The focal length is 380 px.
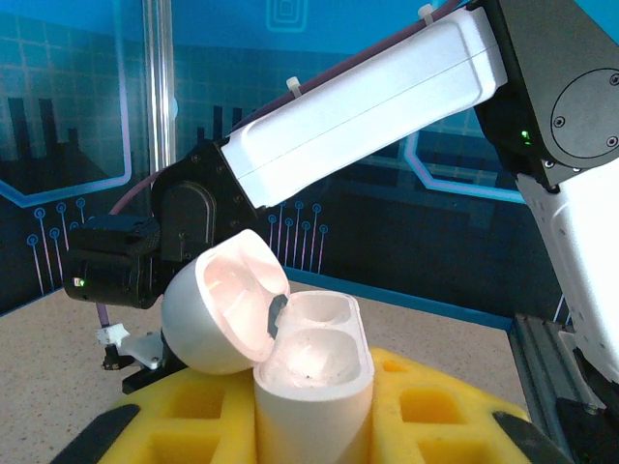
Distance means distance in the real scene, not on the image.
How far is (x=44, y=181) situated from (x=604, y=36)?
2.253ft

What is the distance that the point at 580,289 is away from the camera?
10.87 inches

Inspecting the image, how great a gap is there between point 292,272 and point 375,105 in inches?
22.10

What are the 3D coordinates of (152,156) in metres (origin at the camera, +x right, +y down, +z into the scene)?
(-0.325, -0.156, 0.775)

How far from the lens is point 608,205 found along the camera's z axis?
0.802 feet

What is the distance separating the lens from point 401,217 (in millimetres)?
676

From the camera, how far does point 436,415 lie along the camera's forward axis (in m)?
0.068

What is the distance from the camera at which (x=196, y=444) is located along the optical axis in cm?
5.6

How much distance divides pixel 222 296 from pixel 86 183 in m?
0.700

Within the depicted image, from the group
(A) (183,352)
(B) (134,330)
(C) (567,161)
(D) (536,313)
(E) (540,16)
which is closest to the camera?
(A) (183,352)

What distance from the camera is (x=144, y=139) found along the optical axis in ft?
2.480

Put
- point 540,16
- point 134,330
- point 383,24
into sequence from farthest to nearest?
point 383,24
point 134,330
point 540,16

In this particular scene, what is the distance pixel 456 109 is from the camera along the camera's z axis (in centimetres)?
23.2

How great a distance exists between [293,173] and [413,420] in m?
0.196

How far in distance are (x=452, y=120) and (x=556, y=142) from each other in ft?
1.354

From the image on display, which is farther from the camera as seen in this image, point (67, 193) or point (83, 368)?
point (67, 193)

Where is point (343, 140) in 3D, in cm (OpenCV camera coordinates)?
(2.2, -5.8, 24.2)

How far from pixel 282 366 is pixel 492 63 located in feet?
0.740

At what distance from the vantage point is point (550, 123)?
217mm

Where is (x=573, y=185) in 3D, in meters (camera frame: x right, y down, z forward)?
(0.170, -0.030, 0.240)

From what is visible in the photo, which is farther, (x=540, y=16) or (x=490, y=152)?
(x=490, y=152)

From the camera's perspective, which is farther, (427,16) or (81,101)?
(81,101)

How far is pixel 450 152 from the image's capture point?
0.619 m
